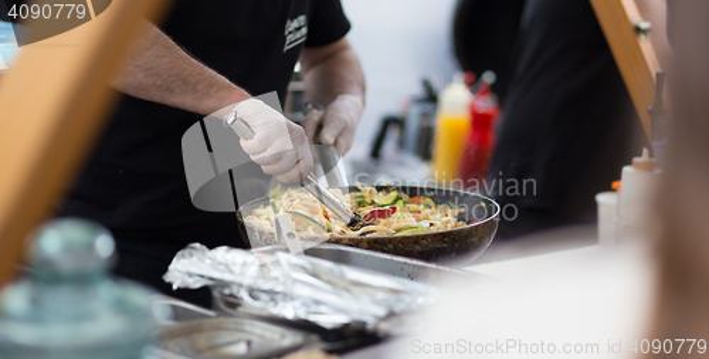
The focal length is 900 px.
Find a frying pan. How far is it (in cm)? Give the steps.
Location: (413, 243)
Edges: (240, 229), (495, 229)
Size in the image = 495 - 240 = 255 px
True size ≈ 32.7 cm
Depth = focal length * true size / size in the image = 900 * 32.7 / 255 = 115.4 cm
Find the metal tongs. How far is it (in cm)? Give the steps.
Location: (305, 182)
Edges: (227, 115), (358, 223)
Size in the image = sqrt((358 - 227)^2 + (223 - 115)^2) = 170 px
True size ≈ 23.8 cm
Depth = focal length * true size / size in the image = 900 * 23.8 / 170 = 126.0 cm
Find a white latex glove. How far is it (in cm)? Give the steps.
Location: (275, 142)
Edges: (243, 101), (304, 178)
Size in the image = sqrt((304 - 243)^2 + (178 - 101)^2) = 98 px
True size ≈ 13.9 cm
Depth = focal length * true size / size in the image = 900 * 13.9 / 98 = 127.7 cm
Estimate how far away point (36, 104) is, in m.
0.74
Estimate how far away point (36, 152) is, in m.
0.73
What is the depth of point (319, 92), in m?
1.85
